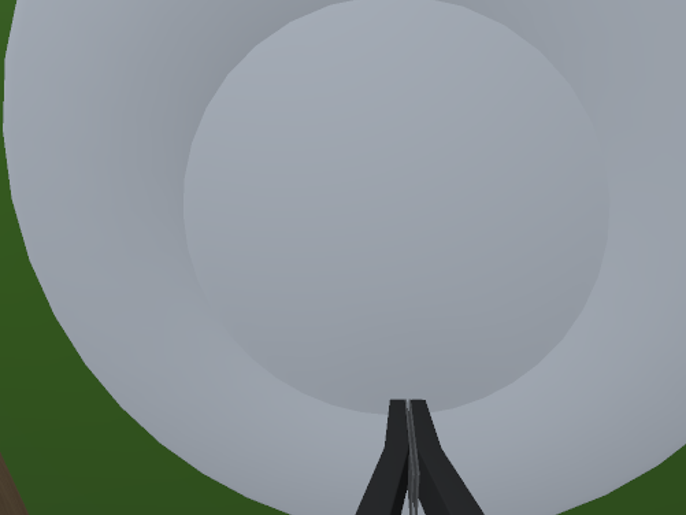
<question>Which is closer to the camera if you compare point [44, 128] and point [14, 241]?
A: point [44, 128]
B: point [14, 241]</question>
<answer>A</answer>
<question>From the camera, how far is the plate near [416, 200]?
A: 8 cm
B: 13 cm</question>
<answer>B</answer>
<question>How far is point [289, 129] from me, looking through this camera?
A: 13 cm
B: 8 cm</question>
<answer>A</answer>
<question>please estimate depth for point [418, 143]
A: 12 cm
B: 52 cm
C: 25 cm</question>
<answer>A</answer>
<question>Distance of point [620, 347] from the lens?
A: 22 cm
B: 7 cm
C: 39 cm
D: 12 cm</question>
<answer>D</answer>
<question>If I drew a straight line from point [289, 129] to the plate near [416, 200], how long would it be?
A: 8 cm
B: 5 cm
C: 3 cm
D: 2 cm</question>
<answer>B</answer>
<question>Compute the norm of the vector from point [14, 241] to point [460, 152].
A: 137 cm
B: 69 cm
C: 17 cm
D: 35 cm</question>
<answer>C</answer>
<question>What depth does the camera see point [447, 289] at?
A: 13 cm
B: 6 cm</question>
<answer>A</answer>
